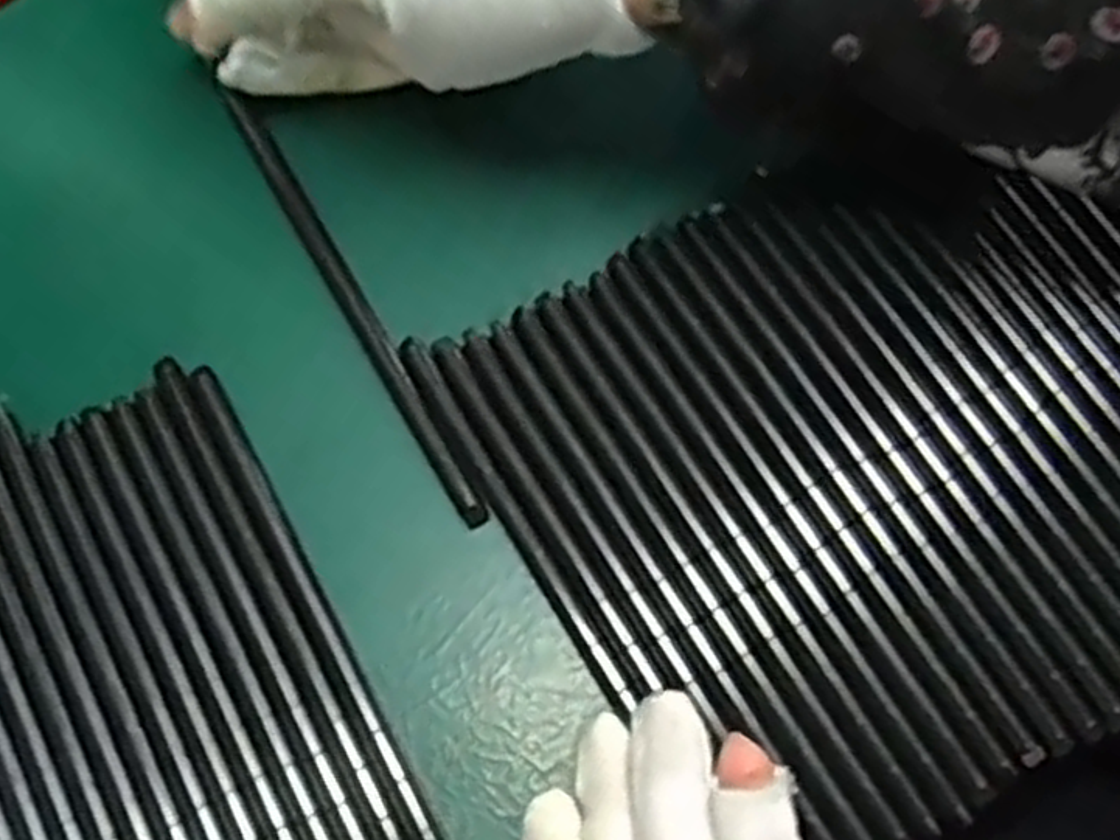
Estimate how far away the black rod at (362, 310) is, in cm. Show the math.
Edges: (230, 92), (481, 524)
Actual size: about 14.4 cm
Apparent size = sqrt((481 - 230)^2 + (524 - 92)^2) = 500 px
Focal length: about 1130 px
Distance = focal length * actual size / apparent size = 1130 * 14.4 / 500 = 32.5 cm
